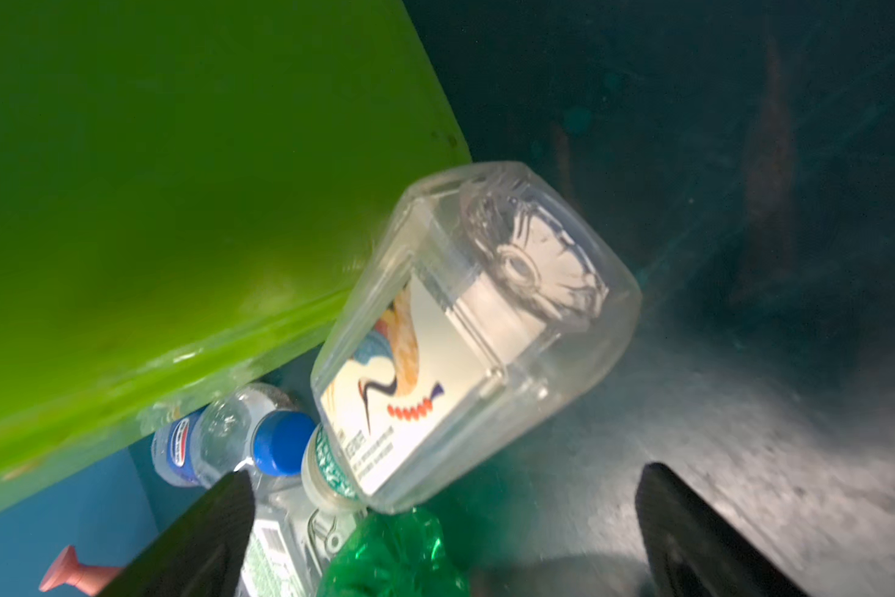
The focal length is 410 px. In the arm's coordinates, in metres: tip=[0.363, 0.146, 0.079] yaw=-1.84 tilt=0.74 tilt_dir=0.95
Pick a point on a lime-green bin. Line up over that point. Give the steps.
Lime-green bin: at (146, 112)
Where the gripper would land: (449, 466)
Gap right in the picture ≈ -0.037 m
Gap up in the picture ≈ 0.077 m
Picture right, in the arm's axes = (cos(yaw), sin(yaw)) = (cos(-1.84), sin(-1.84)) = (-0.266, -0.964)
Picture up, in the arm's axes = (-sin(yaw), cos(yaw)) = (0.964, -0.266)
Move = gap right × picture right + gap up × picture up = -0.037 × (-0.266, -0.964) + 0.077 × (0.964, -0.266) = (0.084, 0.015) m
Target = tip + move = (0.363, 0.146) + (0.084, 0.015) = (0.447, 0.161) m
Length of the move = √(0.084² + 0.015²) = 0.085 m
Lined up before moving (within 0.02 m)? 0.085 ≥ 0.02, so no
